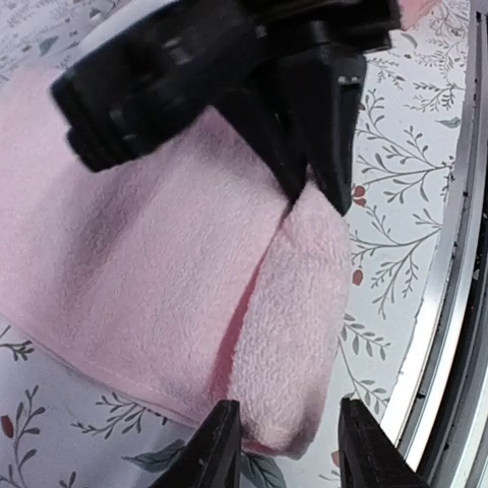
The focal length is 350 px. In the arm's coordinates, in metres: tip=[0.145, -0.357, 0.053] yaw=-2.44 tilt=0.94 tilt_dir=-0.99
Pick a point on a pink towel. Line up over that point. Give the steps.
Pink towel: at (165, 271)
Going straight down, the gripper lands at: (285, 413)
Gap right in the picture ≈ -0.052 m
Gap up in the picture ≈ 0.060 m
Picture right, in the arm's axes = (cos(yaw), sin(yaw)) = (cos(-2.44), sin(-2.44)) = (-0.764, -0.645)
Picture up, in the arm's axes = (-sin(yaw), cos(yaw)) = (0.645, -0.764)
Move = gap right · picture right + gap up · picture up = -0.052 · (-0.764, -0.645) + 0.060 · (0.645, -0.764) = (0.078, -0.012) m
Goal = tip + move = (0.145, -0.357) + (0.078, -0.012) = (0.223, -0.369) m
Length of the move = √(0.078² + (-0.012)²) = 0.079 m
Already lined up (within 0.02 m)? 0.079 ≥ 0.02, so no
